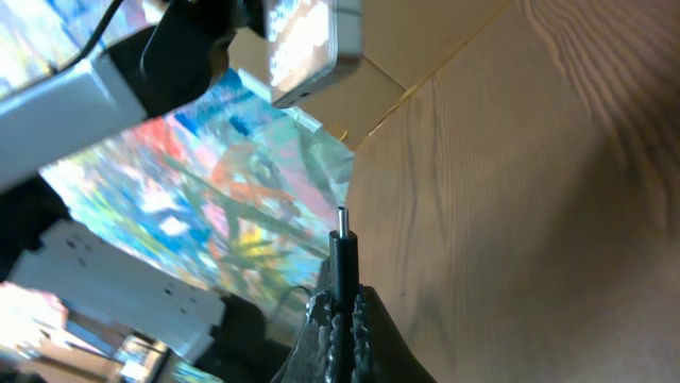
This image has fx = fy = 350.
Can you measure the spot at <157, 185> to the spot at <657, 103>? A rough figure will do. Tell me briefly. The real-world distance between the spot at <157, 185> and the spot at <657, 103> is approximately 1.24 metres.
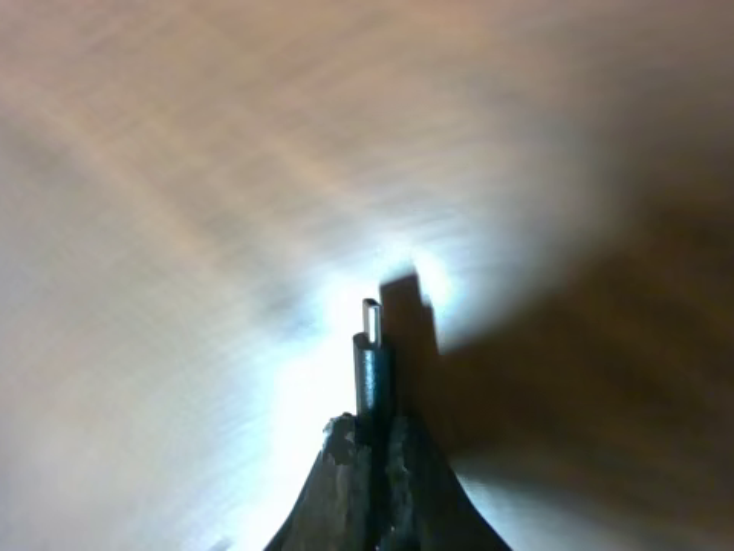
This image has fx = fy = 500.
Can you measure the spot at <168, 66> to the spot at <358, 466>? A rough figure will do. Tell me briefly. The real-world distance between the spot at <168, 66> and the spot at <358, 466> is approximately 0.09 metres.
